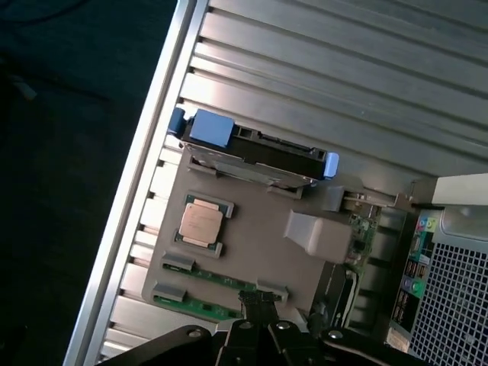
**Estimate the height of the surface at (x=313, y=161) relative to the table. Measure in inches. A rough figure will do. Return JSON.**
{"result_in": 6}

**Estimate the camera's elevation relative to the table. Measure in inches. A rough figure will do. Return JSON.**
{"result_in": 14}

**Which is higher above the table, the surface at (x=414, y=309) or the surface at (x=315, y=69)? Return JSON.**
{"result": "surface at (x=414, y=309)"}

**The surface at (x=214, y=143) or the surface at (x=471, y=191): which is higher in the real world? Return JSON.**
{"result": "surface at (x=214, y=143)"}

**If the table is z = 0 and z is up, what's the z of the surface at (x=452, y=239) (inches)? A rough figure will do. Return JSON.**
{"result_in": 3}

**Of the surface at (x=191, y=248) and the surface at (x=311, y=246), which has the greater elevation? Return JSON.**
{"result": "surface at (x=311, y=246)"}

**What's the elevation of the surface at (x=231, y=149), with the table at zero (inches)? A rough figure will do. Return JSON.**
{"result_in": 6}

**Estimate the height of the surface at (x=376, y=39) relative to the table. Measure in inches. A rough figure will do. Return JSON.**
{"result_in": 0}

